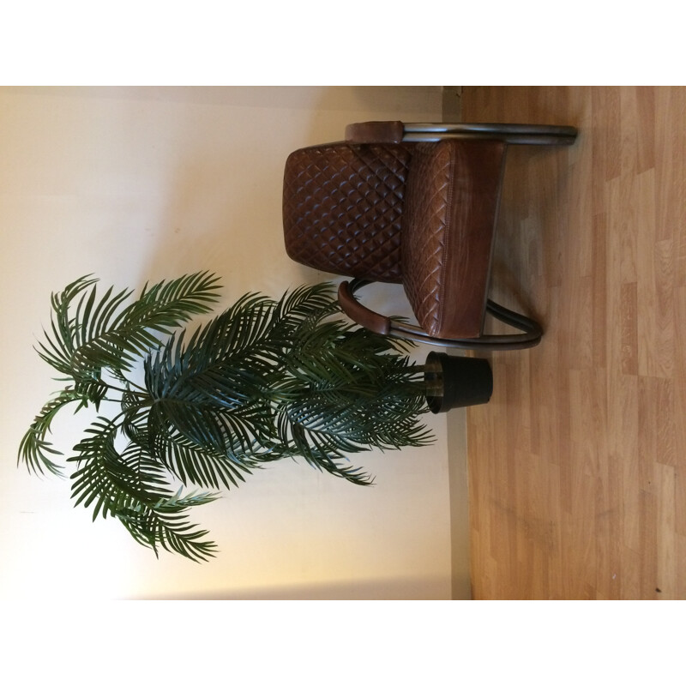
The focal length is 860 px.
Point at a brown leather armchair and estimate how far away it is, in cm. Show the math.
Pixel: (412, 222)
Edges: (296, 150), (540, 327)
Apparent size = √((540 - 296)² + (327 - 150)²) = 301 px
Physical size ≈ 84.5 cm
Distance from the camera = focal length · physical size / apparent size = 860 · 84.5 / 301 = 241.4 cm
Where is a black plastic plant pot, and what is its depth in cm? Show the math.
Pixel: (456, 382)
Edges: (425, 382), (492, 382)
Apparent size = 492 - 425 = 67 px
Physical size ≈ 21.8 cm
Distance from the camera = focal length · physical size / apparent size = 860 · 21.8 / 67 = 279.8 cm
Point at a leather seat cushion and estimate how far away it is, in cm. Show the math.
Pixel: (451, 234)
Edges: (442, 337), (458, 140)
Apparent size = √((458 - 442)² + (337 - 140)²) = 198 px
Physical size ≈ 51.5 cm
Distance from the camera = focal length · physical size / apparent size = 860 · 51.5 / 198 = 223.7 cm
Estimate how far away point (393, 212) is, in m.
2.645
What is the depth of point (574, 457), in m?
2.460
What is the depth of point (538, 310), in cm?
260.8
